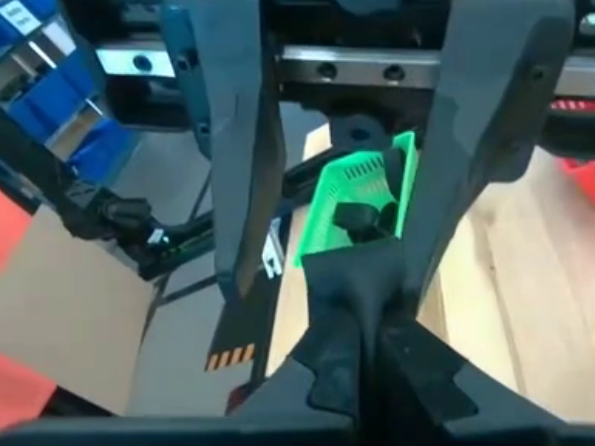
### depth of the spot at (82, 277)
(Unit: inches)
95.5

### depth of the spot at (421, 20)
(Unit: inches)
5.6

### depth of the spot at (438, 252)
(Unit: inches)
4.3

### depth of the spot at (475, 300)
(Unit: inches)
15.3

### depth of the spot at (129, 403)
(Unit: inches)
87.0

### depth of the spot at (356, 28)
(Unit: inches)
5.9

